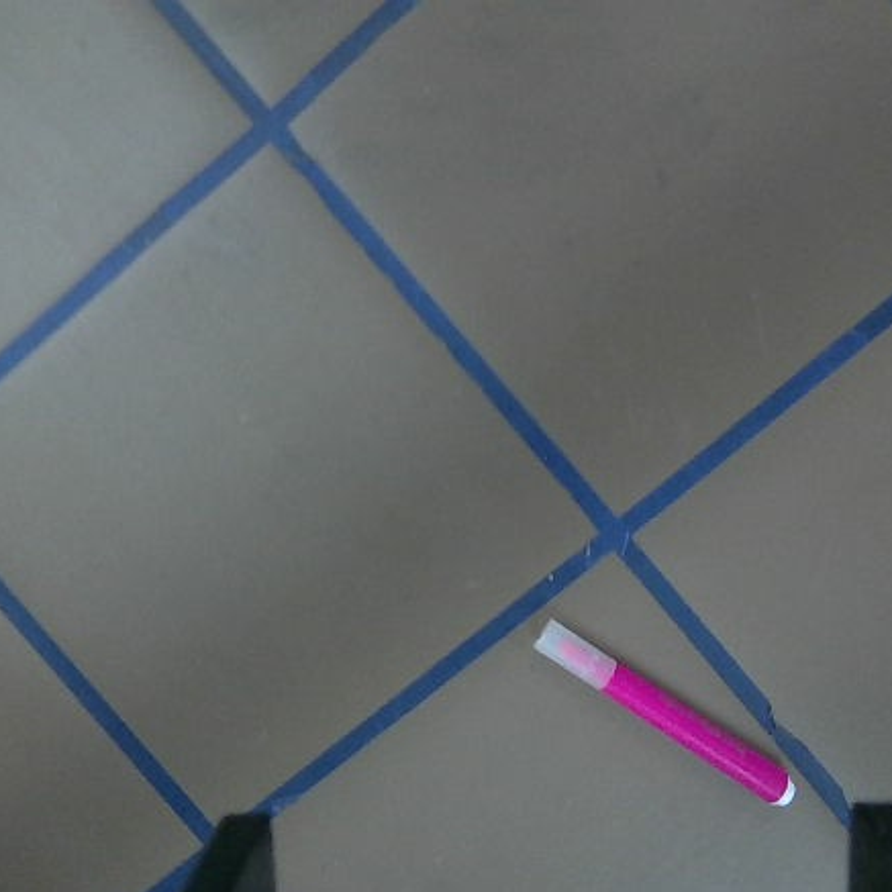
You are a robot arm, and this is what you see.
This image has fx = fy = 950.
Please estimate how far the pink pen @ 560,643 lies ahead of the gripper tips along its pointing axis. Around 262 mm forward.
Would the tool's pointing direction hit within 33 mm of the pink pen @ 560,643? Yes or no? No
